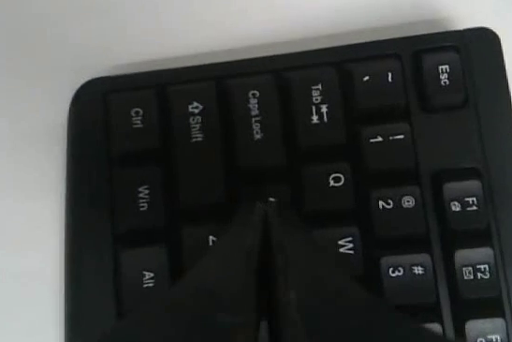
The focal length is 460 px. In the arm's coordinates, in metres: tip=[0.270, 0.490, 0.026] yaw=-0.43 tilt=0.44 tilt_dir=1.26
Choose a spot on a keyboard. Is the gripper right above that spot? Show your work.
Keyboard: pixel (386, 138)
Going straight down, the gripper lands at: (267, 238)
Offset right in the picture ≈ 0.034 m
Offset up in the picture ≈ 0.033 m
Picture right, in the arm's axes = (cos(yaw), sin(yaw)) = (cos(-0.43), sin(-0.43)) = (0.909, -0.417)
Picture up, in the arm's axes = (-sin(yaw), cos(yaw)) = (0.417, 0.909)
Move = offset right × picture right + offset up × picture up = 0.034 × (0.909, -0.417) + 0.033 × (0.417, 0.909) = (0.045, 0.016) m
Goal = tip + move = (0.270, 0.490) + (0.045, 0.016) = (0.315, 0.506) m
Distance to move = √(0.045² + 0.016²) = 0.048 m
Lined up (within 0.02 m)? 0.048 ≥ 0.02, so no
